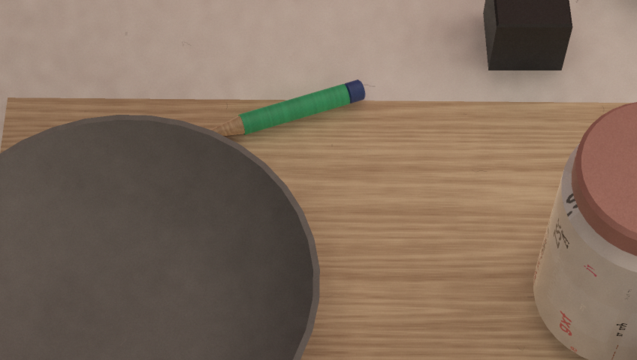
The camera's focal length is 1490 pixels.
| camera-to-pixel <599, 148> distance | 61.6 centimetres. |
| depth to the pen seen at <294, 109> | 74.9 centimetres. |
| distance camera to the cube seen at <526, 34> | 75.1 centimetres. |
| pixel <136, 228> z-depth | 71.6 centimetres. |
